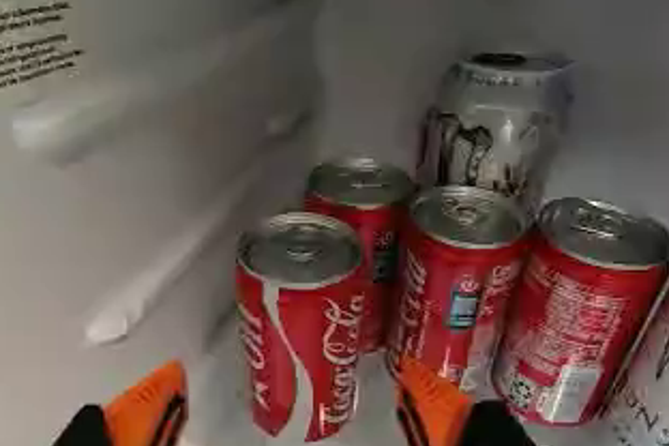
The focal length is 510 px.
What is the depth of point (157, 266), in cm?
24.0
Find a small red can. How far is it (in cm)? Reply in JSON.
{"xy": [301, 277], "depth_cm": 20.2}
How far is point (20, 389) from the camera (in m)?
0.179
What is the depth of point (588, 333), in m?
0.220
